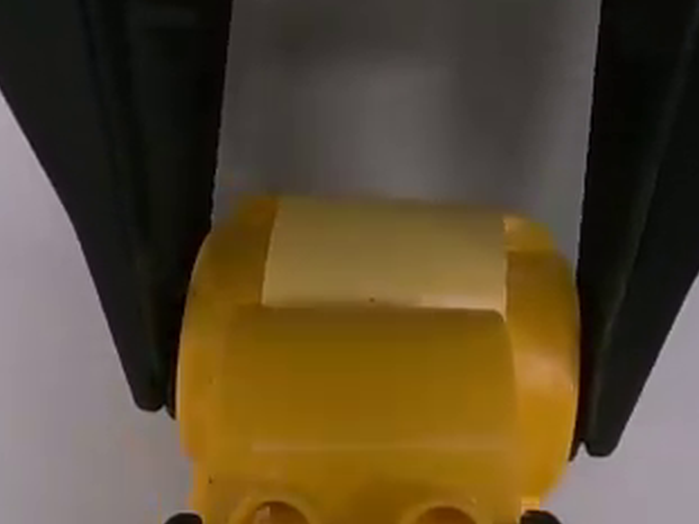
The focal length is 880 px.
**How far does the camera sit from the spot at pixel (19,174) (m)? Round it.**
about 0.15 m

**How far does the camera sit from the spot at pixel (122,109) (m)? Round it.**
about 0.10 m

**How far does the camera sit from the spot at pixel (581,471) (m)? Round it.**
about 0.15 m

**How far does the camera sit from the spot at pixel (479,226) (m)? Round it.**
about 0.12 m

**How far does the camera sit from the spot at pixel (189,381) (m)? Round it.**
about 0.11 m

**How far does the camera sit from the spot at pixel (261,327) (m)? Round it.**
about 0.10 m

